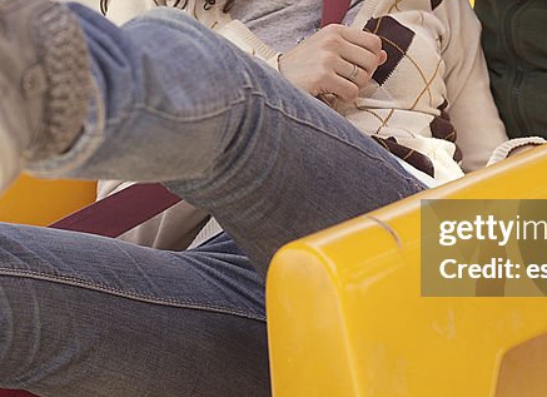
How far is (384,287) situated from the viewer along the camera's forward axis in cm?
112

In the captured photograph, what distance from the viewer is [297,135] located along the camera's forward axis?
1281 mm

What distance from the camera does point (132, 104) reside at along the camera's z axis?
1078mm

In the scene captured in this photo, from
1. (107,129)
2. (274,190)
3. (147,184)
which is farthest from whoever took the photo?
(147,184)

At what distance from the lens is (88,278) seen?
4.46 feet

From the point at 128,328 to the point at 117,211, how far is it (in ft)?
0.68

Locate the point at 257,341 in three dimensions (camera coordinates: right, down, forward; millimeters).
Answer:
(-16, 142, 1474)

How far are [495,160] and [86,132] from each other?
69 cm

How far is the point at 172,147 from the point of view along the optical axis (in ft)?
3.72

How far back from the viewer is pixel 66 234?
1404 mm

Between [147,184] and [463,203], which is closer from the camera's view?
[463,203]

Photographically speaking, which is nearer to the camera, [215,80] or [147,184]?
[215,80]

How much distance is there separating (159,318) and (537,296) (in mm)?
375

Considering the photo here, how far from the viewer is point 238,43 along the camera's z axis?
164cm

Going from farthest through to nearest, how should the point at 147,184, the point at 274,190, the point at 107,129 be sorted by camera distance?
the point at 147,184 > the point at 274,190 > the point at 107,129

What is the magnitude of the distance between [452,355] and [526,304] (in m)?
0.08

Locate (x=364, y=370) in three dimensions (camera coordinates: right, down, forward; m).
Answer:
(0.07, 0.13, 1.12)

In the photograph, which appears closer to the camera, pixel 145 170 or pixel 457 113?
pixel 145 170

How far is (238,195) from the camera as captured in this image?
1288 millimetres

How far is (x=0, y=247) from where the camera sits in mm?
1332

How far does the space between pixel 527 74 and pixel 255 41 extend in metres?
0.34

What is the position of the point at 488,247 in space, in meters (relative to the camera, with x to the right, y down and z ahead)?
(0.17, 0.04, 1.16)

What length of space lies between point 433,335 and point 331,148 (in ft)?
0.78
